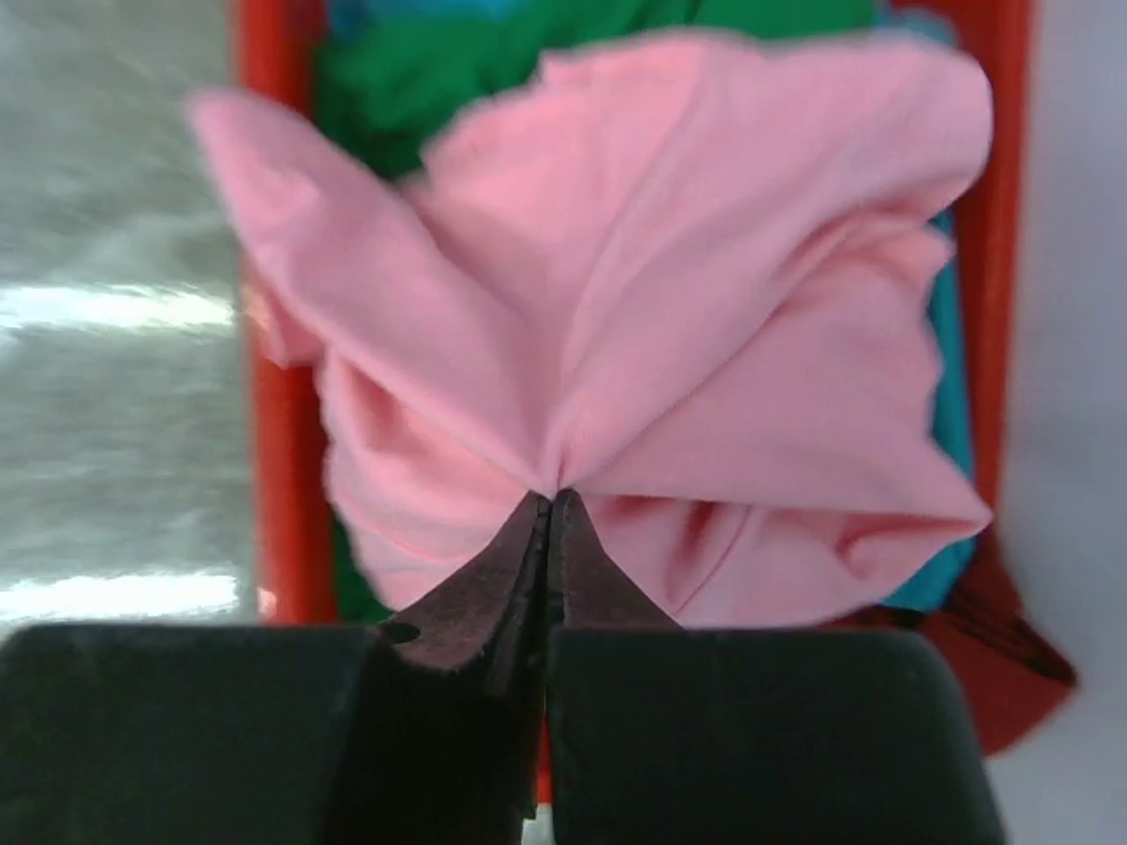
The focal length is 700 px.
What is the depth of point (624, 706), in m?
0.031
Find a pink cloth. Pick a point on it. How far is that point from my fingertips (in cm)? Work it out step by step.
Where the fingertips would meet: at (551, 505), depth ≈ 14.9 cm
Pink cloth: at (640, 294), depth ≈ 19.4 cm
Forward = object depth − fingertip depth = 19.4 − 14.9 = 4.5 cm
Right of the fingertips ≈ 2.3 cm
Down from the fingertips ≈ -5.3 cm
Distance = √(forward² + right² + down²) = √(4.5² + 2.3² + (-5.3)²) = 7.3 cm
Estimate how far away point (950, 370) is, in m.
0.282
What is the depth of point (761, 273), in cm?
20.3
